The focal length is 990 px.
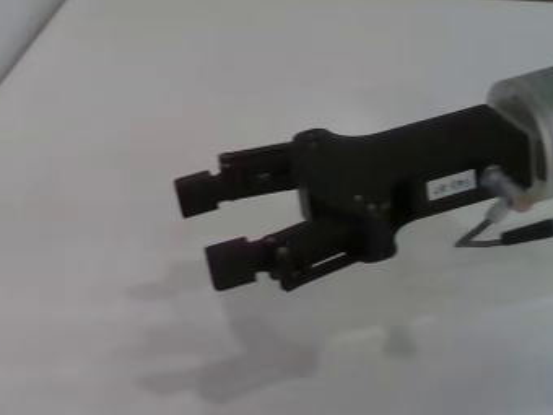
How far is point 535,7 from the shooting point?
0.740m

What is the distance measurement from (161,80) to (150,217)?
151 millimetres

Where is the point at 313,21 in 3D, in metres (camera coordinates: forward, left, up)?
(0.714, -0.026, 0.133)

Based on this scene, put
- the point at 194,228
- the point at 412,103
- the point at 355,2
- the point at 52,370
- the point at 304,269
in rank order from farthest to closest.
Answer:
the point at 355,2, the point at 412,103, the point at 194,228, the point at 52,370, the point at 304,269

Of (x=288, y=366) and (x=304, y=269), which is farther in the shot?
(x=288, y=366)

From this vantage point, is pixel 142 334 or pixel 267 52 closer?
pixel 142 334

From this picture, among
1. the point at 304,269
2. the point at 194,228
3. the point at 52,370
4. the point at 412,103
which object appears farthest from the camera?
the point at 412,103

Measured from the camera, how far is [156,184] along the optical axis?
0.539 metres

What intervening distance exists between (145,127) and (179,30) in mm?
136

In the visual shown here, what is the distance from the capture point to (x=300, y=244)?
33.7 cm

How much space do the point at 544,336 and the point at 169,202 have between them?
0.197 m

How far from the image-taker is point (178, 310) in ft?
1.495

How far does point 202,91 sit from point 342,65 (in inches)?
3.86

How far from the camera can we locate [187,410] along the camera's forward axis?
0.406 m

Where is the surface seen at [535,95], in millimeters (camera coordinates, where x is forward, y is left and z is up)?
(376, -94, 41)

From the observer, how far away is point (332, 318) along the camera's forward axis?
17.97 inches

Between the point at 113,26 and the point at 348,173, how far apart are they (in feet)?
1.284

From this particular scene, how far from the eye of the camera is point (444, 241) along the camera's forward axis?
507mm

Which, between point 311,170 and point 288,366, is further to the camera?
point 288,366

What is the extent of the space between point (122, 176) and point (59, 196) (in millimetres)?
38

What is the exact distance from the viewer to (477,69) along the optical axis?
661 mm

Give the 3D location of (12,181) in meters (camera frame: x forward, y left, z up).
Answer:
(0.537, 0.146, 0.014)

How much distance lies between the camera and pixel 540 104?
1.220 feet
